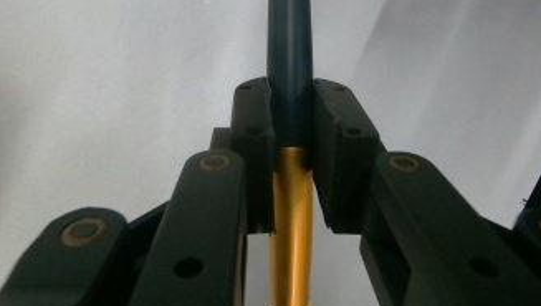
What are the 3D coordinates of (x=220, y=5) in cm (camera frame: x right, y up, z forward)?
(-2.3, 6.8, 16.4)

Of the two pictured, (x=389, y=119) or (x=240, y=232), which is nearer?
(x=240, y=232)

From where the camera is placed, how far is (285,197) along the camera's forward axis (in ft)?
0.353

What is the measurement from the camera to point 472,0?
0.598 ft

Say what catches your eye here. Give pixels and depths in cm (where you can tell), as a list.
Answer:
- dark teal handle (288, 20)
- gold ferrule (290, 225): 10.9 cm

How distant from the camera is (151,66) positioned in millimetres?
163

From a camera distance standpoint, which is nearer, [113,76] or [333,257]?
[113,76]

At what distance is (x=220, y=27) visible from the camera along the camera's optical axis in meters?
0.165

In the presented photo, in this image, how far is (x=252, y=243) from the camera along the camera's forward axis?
18.0cm

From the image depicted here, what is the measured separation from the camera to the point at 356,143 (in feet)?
0.277

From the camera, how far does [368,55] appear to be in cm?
17.7

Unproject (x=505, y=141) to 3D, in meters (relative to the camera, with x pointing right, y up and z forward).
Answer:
(0.129, 0.006, 0.195)

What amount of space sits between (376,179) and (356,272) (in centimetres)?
12.6

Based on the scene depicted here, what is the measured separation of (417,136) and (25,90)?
0.188 meters

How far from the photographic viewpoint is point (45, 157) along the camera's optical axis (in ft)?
0.528

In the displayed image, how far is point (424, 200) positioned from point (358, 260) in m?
0.130

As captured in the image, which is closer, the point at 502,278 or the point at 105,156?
the point at 502,278

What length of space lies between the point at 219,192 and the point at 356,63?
12.9 cm
